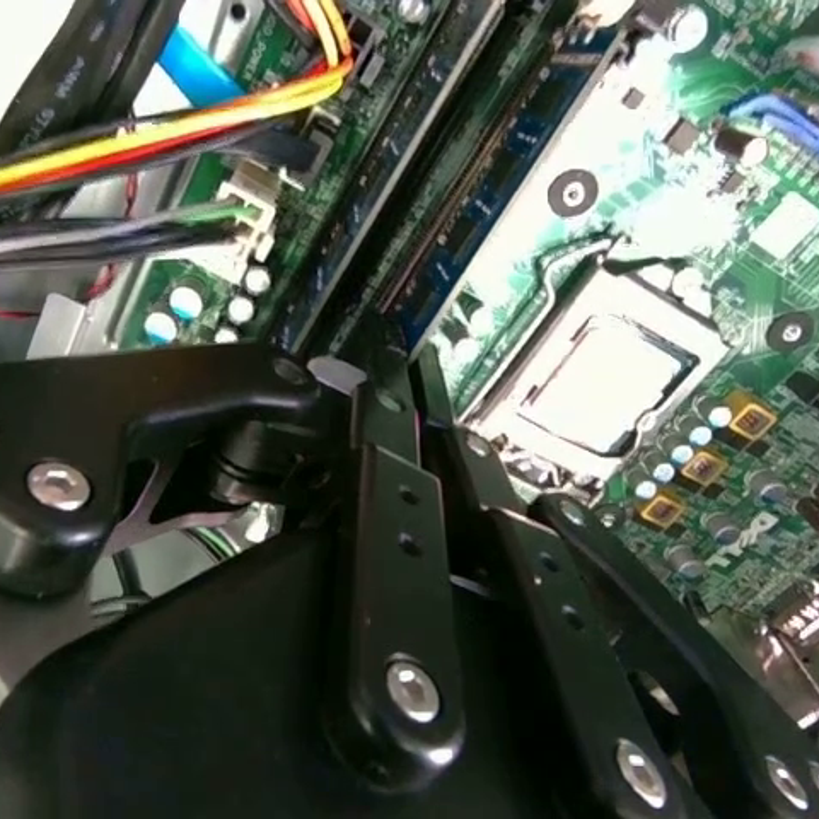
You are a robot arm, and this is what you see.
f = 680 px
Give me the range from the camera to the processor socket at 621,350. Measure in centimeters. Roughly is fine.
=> around 17 cm
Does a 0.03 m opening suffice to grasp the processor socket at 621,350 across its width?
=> no
